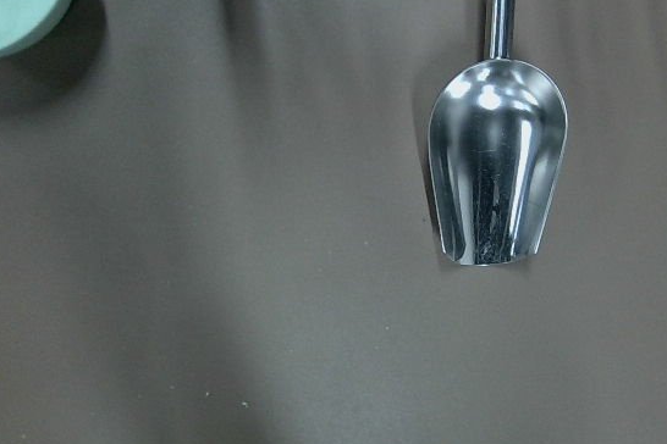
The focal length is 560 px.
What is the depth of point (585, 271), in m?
0.430
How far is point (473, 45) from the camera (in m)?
0.418
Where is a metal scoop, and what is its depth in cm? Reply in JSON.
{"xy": [497, 128], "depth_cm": 38.8}
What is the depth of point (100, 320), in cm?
38.4
